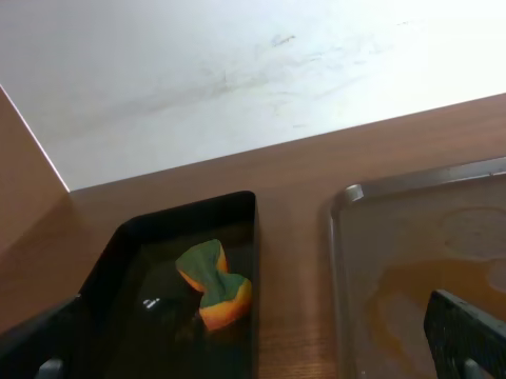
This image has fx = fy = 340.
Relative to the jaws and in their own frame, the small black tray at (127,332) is 13cm to the left, 20cm down and 16cm forward.
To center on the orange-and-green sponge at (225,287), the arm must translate left.
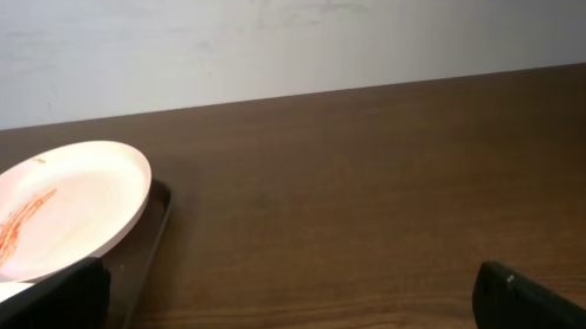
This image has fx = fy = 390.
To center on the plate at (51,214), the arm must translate left.
